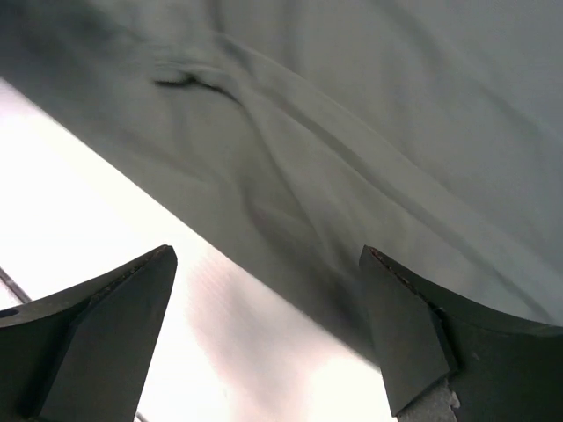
At what distance from the camera does the spot at pixel x=59, y=251 appear (cm)? Approx. 26.3 centimetres.
At what distance from the camera does the spot at pixel x=458, y=74 appear (cm)? Approx. 20.1 centimetres.
At what distance from the camera does the spot at pixel x=537, y=287 appear (cm)? Approx. 20.5 centimetres.
At what distance from the camera does the spot at pixel x=42, y=86 appear (cm)? Approx. 25.2 centimetres.
At what distance from the camera does the spot at pixel x=458, y=228 appear (cm)? Approx. 21.0 centimetres.
At what distance from the camera does the spot at pixel x=334, y=352 appear (cm)? Approx. 23.2 centimetres.
Compute the depth of the spot at pixel x=434, y=96 in camera coordinates. (in cm) Approx. 20.5 centimetres.
